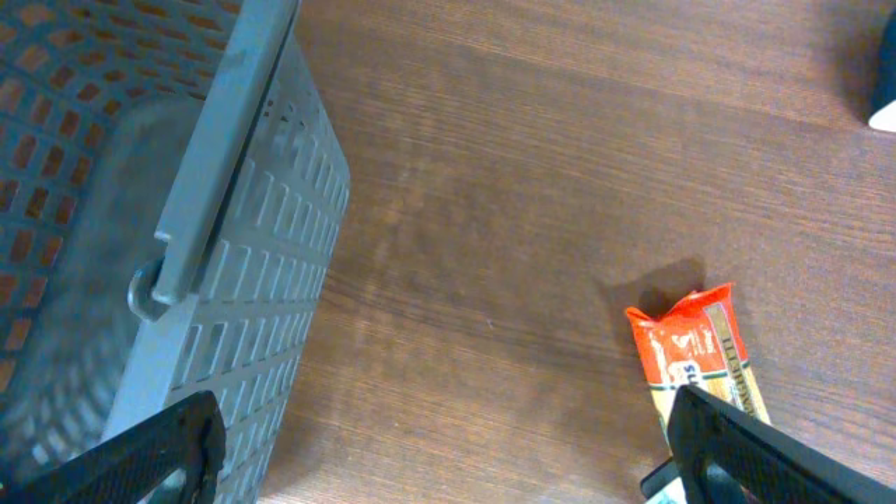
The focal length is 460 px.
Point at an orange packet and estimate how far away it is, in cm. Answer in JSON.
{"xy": [692, 350], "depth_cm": 36.7}
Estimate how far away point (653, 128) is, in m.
0.427
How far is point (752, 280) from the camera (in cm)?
40.5
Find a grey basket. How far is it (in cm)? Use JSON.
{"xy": [175, 247], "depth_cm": 14.2}
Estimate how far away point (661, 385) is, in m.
0.375
